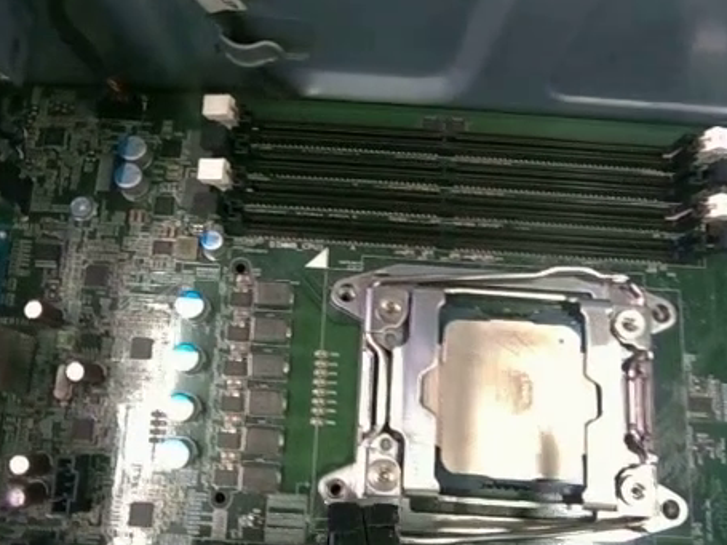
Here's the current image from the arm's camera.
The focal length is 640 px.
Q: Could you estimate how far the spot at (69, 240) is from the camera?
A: Roughly 0.185 metres.
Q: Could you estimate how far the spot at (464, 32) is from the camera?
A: Roughly 0.174 metres.
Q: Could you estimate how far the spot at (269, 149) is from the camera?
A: Roughly 0.194 metres.
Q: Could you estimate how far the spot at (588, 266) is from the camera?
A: Roughly 0.195 metres.
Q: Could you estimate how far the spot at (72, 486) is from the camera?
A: Roughly 0.164 metres.
